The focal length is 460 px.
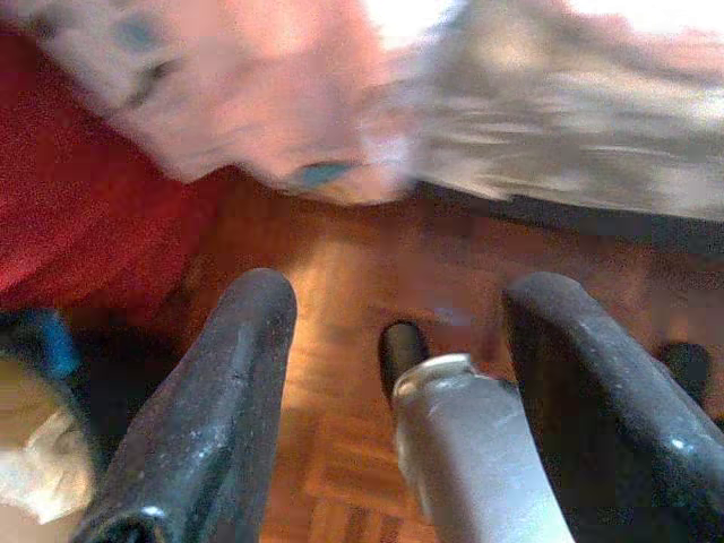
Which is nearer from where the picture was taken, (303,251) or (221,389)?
(221,389)

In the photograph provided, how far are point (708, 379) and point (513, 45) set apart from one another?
0.576m

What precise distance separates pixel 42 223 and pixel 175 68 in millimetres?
193

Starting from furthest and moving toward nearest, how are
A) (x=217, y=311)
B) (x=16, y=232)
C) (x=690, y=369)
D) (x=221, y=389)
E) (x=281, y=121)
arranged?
(x=690, y=369)
(x=16, y=232)
(x=281, y=121)
(x=217, y=311)
(x=221, y=389)

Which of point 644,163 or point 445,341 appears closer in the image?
point 644,163

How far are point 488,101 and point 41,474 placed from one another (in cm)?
56.9

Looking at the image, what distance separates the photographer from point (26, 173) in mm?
350

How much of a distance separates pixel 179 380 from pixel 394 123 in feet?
0.714

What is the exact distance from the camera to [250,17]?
230 millimetres

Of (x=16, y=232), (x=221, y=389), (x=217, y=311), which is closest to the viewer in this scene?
(x=221, y=389)

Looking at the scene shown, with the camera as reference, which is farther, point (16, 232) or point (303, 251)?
point (303, 251)

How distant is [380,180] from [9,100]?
0.266 m

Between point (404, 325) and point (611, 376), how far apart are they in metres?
0.575

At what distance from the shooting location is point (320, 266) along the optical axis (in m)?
0.658

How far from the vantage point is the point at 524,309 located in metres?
0.090

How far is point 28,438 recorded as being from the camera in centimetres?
46.8

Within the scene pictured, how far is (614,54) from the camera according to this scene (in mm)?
235

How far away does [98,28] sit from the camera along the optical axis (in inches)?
11.24

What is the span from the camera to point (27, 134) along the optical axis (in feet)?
1.106

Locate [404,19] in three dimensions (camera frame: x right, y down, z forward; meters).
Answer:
(0.017, -0.108, 0.193)

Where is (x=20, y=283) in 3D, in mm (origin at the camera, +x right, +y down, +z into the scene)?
(-304, 11, 397)

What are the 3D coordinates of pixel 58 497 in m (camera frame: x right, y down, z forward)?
(-0.318, 0.234, 0.467)

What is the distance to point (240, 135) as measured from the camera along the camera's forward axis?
0.332m
